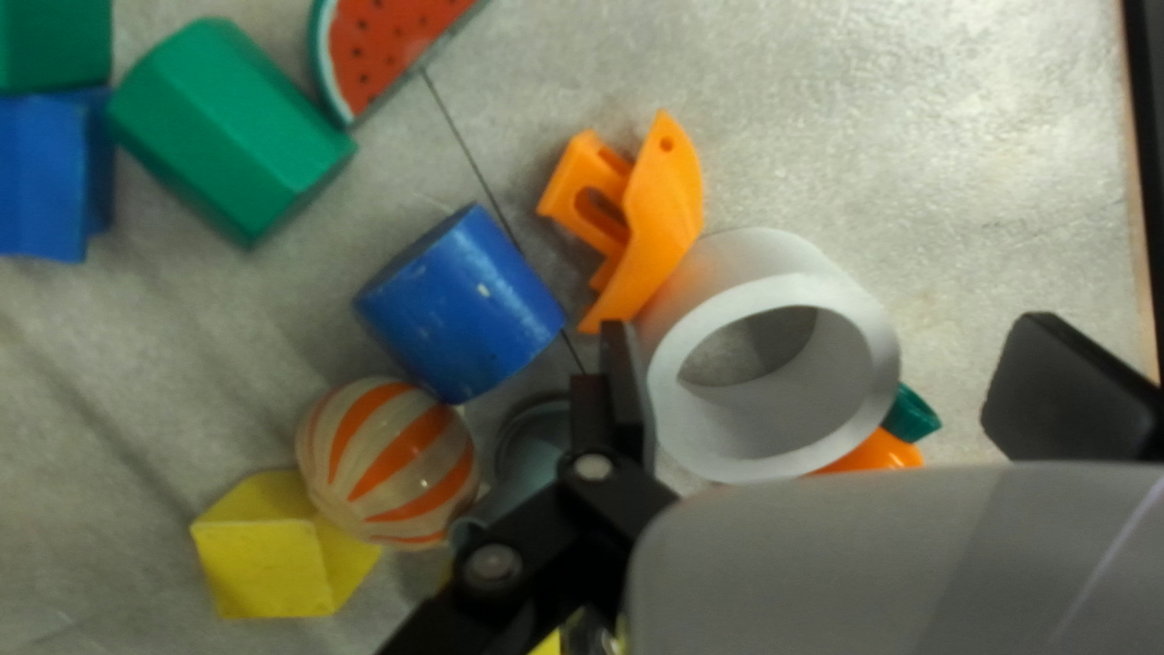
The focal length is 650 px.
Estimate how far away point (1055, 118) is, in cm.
17.8
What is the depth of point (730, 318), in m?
0.16
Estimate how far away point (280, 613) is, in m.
0.21
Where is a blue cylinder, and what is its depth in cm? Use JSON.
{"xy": [458, 308], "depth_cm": 16.5}
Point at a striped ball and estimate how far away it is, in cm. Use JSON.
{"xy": [382, 442], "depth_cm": 16.8}
